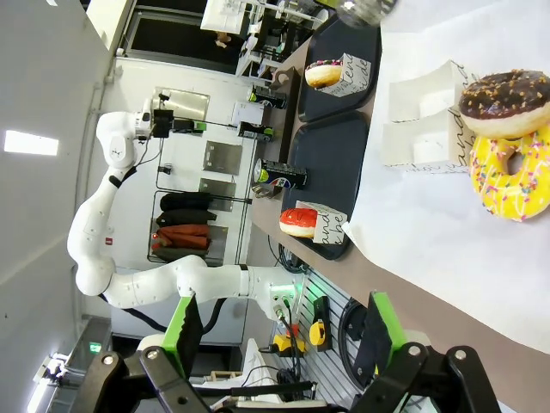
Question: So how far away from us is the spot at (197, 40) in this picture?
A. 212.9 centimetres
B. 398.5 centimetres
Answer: B

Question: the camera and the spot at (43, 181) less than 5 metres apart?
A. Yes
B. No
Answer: A

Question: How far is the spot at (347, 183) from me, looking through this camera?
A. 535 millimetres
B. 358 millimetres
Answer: A

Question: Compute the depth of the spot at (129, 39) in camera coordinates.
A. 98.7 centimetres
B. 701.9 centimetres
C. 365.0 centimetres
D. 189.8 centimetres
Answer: C

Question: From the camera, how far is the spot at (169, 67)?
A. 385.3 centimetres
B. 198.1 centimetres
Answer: A

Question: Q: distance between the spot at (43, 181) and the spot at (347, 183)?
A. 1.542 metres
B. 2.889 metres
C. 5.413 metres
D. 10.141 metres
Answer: B

